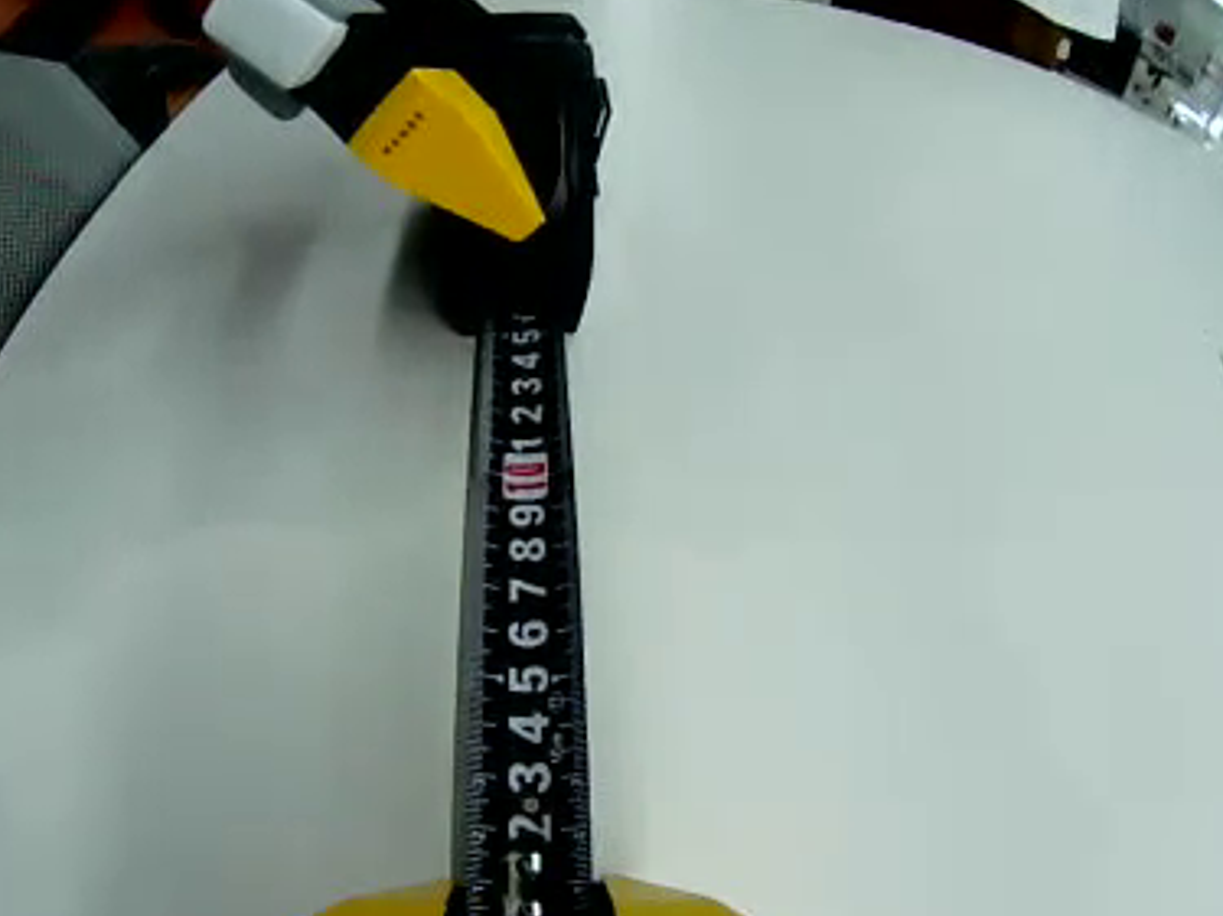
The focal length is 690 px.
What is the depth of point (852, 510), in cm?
16.8
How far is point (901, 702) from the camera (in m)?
0.142
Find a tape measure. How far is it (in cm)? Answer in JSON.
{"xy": [523, 770], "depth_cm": 12.7}
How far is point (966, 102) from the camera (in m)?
0.318
